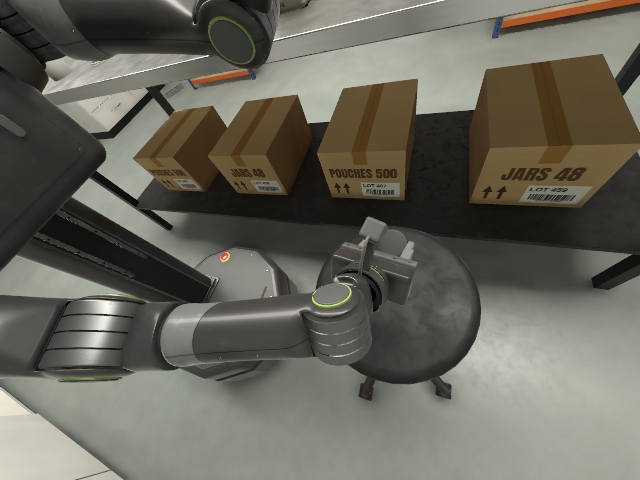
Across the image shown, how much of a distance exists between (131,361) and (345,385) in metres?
0.82

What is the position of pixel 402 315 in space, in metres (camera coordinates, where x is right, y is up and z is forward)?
(0.157, -0.144, 0.456)

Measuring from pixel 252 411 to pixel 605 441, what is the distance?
1.11 m

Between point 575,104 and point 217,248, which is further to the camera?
point 217,248

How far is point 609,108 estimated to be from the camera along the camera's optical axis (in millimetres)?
621

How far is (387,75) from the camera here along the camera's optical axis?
6.296ft

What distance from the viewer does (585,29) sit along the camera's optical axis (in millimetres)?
1559

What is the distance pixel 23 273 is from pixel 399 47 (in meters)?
3.61

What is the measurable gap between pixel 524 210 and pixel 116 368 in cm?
107.0

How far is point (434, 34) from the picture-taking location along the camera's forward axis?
2.05 m

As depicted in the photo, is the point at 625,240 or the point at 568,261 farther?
the point at 568,261

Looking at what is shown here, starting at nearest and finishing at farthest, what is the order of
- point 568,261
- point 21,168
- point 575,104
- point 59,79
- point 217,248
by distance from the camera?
point 21,168
point 575,104
point 59,79
point 568,261
point 217,248

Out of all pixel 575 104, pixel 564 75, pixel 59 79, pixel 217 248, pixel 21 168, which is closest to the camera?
pixel 21 168

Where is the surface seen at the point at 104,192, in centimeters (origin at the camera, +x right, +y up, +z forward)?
(-198.7, 43.8, 220.8)

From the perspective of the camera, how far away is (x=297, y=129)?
3.751 ft

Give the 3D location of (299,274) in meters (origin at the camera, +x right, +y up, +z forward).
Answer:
(-0.103, -0.174, 1.207)

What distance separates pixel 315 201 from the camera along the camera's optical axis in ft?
3.49

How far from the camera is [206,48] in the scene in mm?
327

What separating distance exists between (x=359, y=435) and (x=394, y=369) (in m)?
0.60

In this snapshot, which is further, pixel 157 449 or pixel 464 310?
pixel 157 449

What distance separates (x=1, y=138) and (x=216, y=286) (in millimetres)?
733

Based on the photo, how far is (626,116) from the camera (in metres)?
0.60

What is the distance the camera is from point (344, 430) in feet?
2.75
